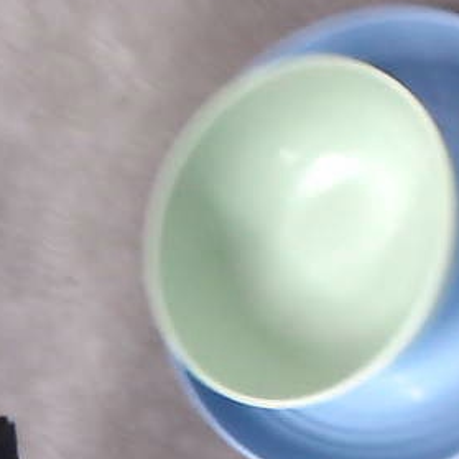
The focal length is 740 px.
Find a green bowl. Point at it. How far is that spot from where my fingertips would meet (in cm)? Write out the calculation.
Where the fingertips would meet: at (272, 439), depth ≈ 12.3 cm
Green bowl: at (303, 214), depth ≈ 34.1 cm
Ahead = object depth - fingertip depth = 34.1 - 12.3 = 21.8 cm
Right of the fingertips ≈ 1.6 cm
Down from the fingertips ≈ -5.1 cm
Straight-line distance = sqrt(ahead^2 + right^2 + down^2) = sqrt(21.8^2 + 1.6^2 + (-5.1)^2) = 22.4 cm
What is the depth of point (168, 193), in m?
0.32
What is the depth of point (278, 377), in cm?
29.3
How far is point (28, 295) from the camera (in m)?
0.44
